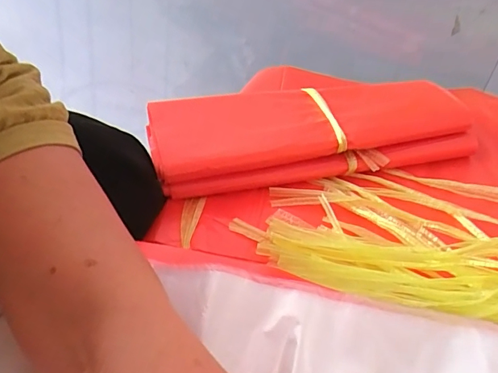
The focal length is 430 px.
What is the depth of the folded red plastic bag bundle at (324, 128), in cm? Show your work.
Endpoints: (150, 151), (469, 120)
Real span ≈ 36.5 cm
Span in the image = √((469 - 150)² + (151 - 120)²) = 321 px
Depth = focal length · real span / span in the image = 430 · 36.5 / 321 = 48.9 cm
